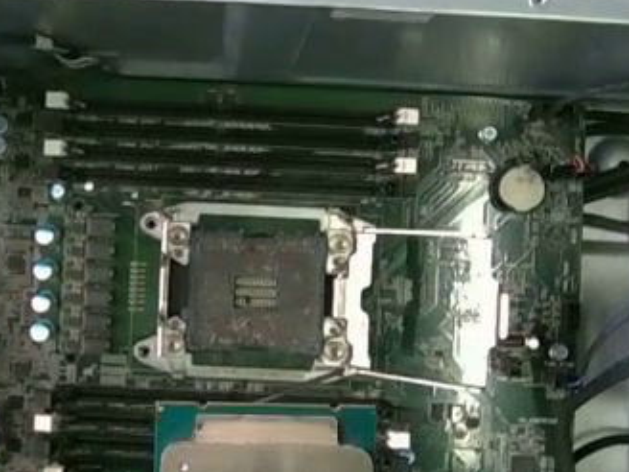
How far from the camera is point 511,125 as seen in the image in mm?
350

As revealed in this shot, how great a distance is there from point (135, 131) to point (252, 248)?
0.236 feet

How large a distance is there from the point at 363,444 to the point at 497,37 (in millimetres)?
136

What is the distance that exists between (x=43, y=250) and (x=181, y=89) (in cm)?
9.3

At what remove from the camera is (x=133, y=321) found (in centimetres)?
32.7

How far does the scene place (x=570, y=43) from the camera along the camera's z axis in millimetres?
242

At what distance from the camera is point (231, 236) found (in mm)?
331

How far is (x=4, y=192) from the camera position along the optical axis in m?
0.32

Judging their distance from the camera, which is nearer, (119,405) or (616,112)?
(119,405)

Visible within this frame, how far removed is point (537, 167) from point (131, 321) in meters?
0.19

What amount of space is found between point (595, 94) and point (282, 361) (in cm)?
17.7

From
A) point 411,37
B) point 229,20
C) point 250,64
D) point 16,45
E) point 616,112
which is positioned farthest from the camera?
point 616,112

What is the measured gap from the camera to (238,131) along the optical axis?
13.06 inches

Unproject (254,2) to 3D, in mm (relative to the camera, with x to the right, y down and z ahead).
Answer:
(-15, -57, 184)

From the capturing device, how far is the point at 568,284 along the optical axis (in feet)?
1.16

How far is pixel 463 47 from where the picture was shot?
0.26 meters

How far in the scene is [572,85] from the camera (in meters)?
0.32

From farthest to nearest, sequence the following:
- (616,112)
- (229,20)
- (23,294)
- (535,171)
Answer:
(616,112) > (535,171) > (23,294) > (229,20)

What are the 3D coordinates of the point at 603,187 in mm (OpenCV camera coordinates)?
(131, -23, 367)

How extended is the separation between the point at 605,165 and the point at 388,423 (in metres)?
0.16

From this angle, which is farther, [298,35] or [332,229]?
[332,229]

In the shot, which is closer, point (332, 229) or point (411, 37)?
point (411, 37)

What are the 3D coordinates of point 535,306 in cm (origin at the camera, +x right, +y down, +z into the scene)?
(9.7, 3.1, 35.3)
